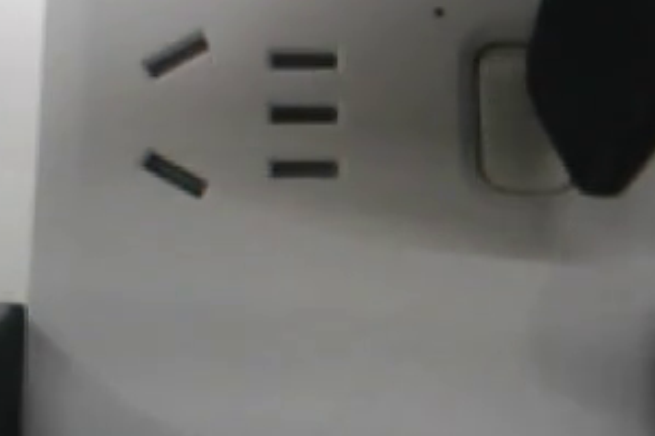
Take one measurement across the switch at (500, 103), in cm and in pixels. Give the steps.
Real size ≈ 1.5 cm
Edge pixels: (483, 54), (531, 193)
Apparent size = sqrt((531 - 483)^2 + (193 - 54)^2) = 147 px
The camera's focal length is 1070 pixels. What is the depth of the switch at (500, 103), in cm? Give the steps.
Depth = focal length * real size / apparent size = 1070 * 1.5 / 147 = 10.9 cm
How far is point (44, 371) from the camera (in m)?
0.10
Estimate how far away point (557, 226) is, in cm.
10.7
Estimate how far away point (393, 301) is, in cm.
10.4
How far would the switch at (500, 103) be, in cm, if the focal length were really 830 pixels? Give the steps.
Depth = focal length * real size / apparent size = 830 * 1.5 / 147 = 8.5 cm
